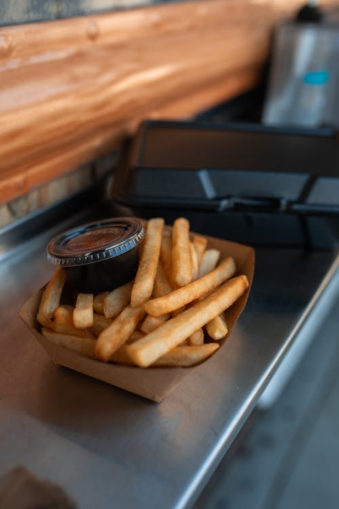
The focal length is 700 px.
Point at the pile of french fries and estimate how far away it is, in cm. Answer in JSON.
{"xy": [150, 305], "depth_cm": 42.7}
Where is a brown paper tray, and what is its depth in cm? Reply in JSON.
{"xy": [140, 375], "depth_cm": 42.2}
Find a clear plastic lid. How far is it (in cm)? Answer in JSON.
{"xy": [95, 241], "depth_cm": 47.7}
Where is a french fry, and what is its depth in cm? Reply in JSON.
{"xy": [186, 322], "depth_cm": 42.7}
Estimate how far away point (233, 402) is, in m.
0.460
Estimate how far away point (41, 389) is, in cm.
46.4
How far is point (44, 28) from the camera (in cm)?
57.0
